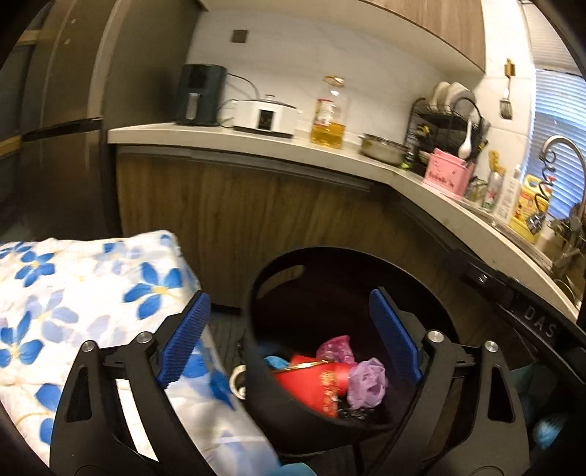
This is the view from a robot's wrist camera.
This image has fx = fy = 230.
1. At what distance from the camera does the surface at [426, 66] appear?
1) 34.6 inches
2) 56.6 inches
1
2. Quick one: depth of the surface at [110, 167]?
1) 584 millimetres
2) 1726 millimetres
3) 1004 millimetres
1
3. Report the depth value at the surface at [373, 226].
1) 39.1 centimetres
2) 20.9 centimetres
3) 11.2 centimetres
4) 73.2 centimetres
4
